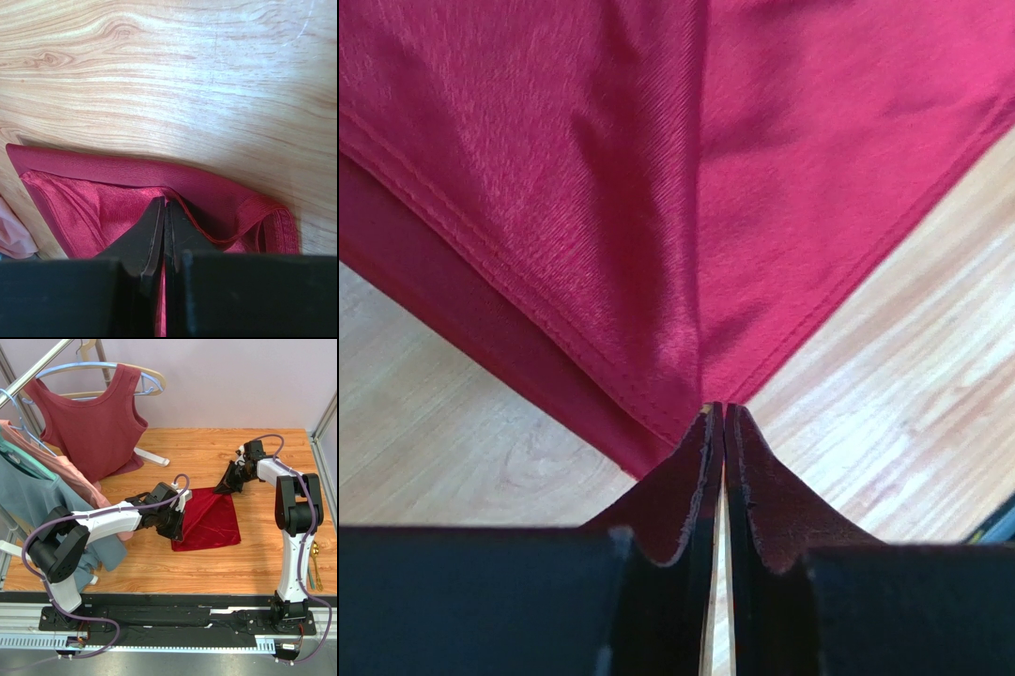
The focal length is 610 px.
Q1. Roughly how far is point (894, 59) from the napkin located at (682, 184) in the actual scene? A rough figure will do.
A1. 7 centimetres.

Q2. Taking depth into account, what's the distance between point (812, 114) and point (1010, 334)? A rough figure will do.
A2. 12 centimetres.

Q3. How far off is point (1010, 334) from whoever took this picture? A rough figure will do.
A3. 23 centimetres.

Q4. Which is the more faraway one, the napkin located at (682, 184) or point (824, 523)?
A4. The napkin located at (682, 184).

